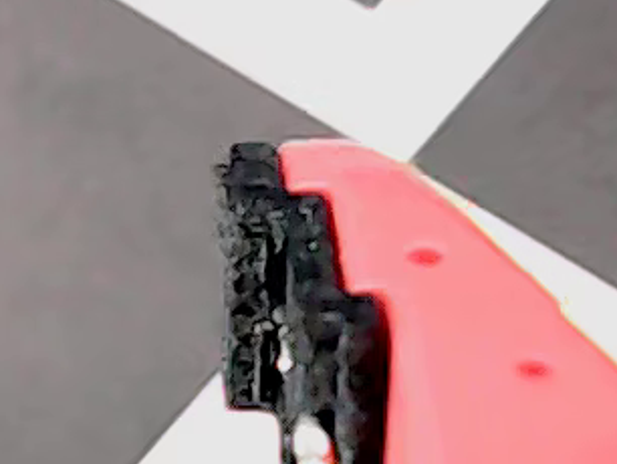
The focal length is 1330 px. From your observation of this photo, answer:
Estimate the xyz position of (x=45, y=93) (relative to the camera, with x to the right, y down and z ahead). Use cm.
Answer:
(-2.9, -1.5, 14.5)

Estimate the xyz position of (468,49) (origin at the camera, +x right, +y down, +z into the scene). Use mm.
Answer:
(17, -19, 142)

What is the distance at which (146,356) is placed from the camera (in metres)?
0.162

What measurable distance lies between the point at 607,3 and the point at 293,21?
1.30 inches

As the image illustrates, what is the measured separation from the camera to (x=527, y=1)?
13.9 centimetres

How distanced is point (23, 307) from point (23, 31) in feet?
0.118

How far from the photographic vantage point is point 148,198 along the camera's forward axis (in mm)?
151

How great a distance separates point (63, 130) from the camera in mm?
147

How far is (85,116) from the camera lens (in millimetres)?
146

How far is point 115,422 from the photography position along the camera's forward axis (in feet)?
0.550

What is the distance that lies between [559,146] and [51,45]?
0.187 ft

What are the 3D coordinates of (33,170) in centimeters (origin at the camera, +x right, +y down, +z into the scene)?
(-3.1, -0.7, 14.9)

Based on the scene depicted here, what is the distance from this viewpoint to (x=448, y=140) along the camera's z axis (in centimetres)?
14.7

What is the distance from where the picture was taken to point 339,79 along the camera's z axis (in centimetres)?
14.4

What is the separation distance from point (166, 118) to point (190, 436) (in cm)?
4.5

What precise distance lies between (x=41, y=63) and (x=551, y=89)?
56 millimetres

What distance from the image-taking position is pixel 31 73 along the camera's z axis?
0.143m
